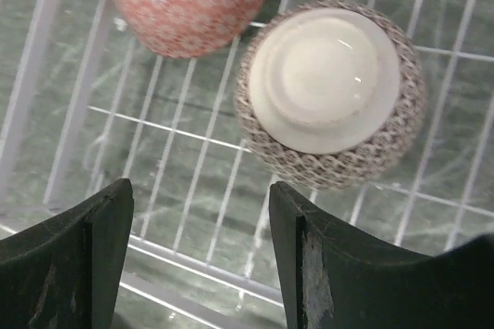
right shift needed to reach the tan patterned bowl at pixel (330, 98)? (yes/no)
Answer:
yes
